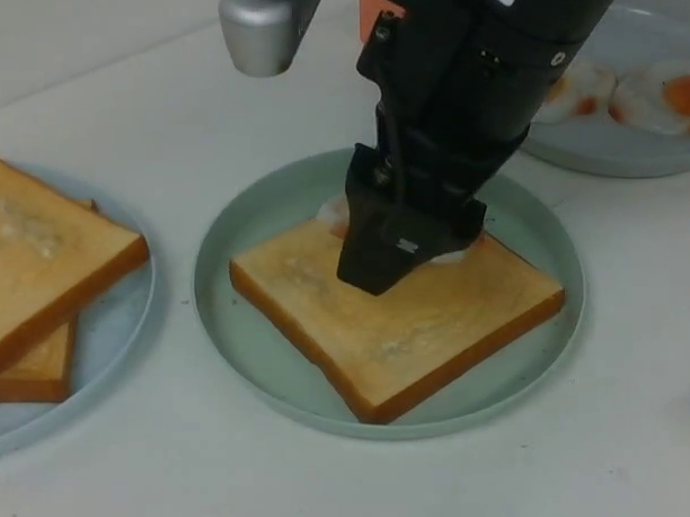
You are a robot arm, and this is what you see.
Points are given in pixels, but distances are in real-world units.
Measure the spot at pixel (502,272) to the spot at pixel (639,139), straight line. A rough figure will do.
16 cm
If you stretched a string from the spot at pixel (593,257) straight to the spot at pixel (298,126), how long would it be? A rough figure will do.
19 cm
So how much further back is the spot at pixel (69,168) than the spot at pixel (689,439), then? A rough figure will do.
13 cm
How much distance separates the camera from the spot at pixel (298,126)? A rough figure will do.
59 cm
